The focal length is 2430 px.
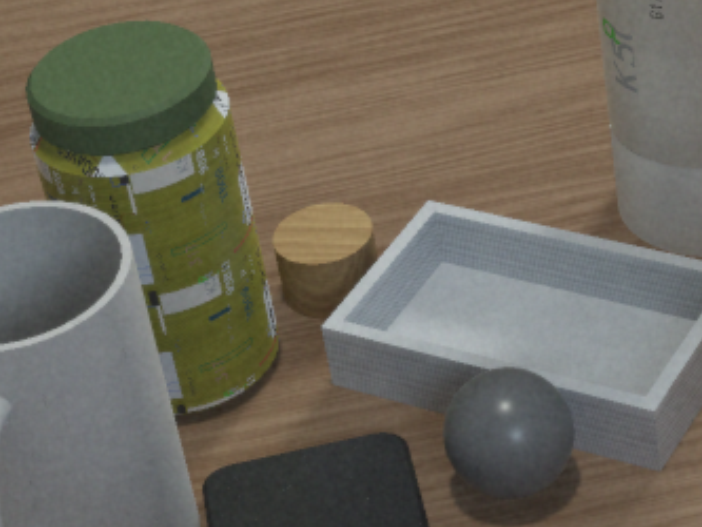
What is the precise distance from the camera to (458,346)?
2.829ft

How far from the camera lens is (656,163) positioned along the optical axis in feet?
2.854

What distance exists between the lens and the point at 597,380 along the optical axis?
83.7cm

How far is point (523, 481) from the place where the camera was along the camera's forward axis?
0.779 metres

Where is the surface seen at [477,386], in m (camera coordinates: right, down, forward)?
(0.041, 0.040, 0.784)

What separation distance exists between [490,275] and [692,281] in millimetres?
84

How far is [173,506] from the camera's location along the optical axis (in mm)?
785

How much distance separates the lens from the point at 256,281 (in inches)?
33.29

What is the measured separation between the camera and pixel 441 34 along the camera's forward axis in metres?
1.035

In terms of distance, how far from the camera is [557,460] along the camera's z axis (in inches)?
30.76

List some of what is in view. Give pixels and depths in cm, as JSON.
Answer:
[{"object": "cylinder", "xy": [323, 256], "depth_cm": 87.9}, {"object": "mug", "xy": [49, 410], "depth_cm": 73.3}, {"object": "tray", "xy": [549, 319], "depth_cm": 86.7}, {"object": "ball", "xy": [509, 433], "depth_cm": 77.3}]

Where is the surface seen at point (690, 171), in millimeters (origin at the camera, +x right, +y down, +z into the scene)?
(121, -33, 865)
